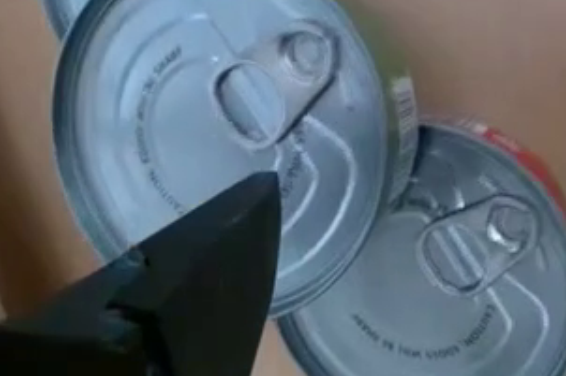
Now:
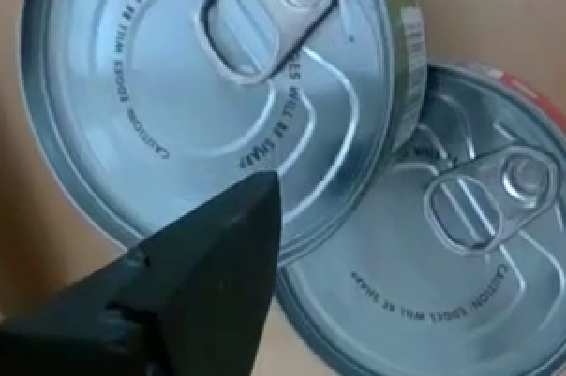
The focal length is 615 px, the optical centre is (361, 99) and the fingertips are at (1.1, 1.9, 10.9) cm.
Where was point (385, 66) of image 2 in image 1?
[379, 133]
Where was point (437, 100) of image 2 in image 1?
[427, 155]
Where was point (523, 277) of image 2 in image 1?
[510, 317]
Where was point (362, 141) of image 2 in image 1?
[360, 199]
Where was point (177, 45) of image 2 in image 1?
[193, 113]
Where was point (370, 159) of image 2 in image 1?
[367, 214]
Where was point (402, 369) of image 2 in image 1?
out of view
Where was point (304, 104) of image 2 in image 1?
[308, 166]
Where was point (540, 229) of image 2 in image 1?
[524, 271]
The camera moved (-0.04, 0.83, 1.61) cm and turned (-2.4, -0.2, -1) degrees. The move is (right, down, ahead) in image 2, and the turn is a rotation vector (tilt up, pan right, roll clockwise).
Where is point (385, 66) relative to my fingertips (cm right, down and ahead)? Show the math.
In image 1: (379, 133)
Lens distortion: small
Without the rotation = (379, 133) rotated by (2.4, 0.2, 1) degrees = (381, 108)
Shift in y = 108 - 66 = 42 px
Pixels from centre = 108 - 99 = 9 px
Depth = (focal length × move down - pixels from centre × move ahead) / shift = (615 × 0.83 - 9 × 1.61) / 42 = (510.45 - 14.49) / 42 = 495.96 / 42 = 11.8 cm
Right of the camera = (x - centre x) × depth / focal length = (385 - 361) × 11.8 / 615 = 0.5 cm
Down from the camera = (y - centre y) × depth / focal length = (66 - 99) × 11.8 / 615 = -0.6 cm
Offset = (right, down, depth) - fingertips = (0.5, -0.6, 11.8) - (1.1, 1.9, 10.9) = (-0.6, -2.5, 0.9) cm
Would the fingertips close on that exact spot? no
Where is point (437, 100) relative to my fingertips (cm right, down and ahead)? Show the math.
In image 1: (427, 155)
Lens distortion: small
Without the rotation = (427, 155) rotated by (2.4, 0.2, 1) degrees = (428, 130)
Shift in y = 130 - 100 = 30 px
Pixels from centre = 130 - 99 = 31 px
Depth = (focal length × move down - pixels from centre × move ahead) / shift = (615 × 0.83 - 31 × 1.61) / 30 = (510.45 - 49.91) / 30 = 460.54 / 30 = 15.4 cm
Right of the camera = (x - centre x) × depth / focal length = (437 - 361) × 15.4 / 615 = 1.9 cm
Down from the camera = (y - centre y) × depth / focal length = (100 - 99) × 15.4 / 615 = 0.0 cm
Offset = (right, down, depth) - fingertips = (1.9, 0.0, 15.4) - (1.1, 1.9, 10.9) = (0.8, -1.9, 4.5) cm
Would the fingertips close on that exact spot? no
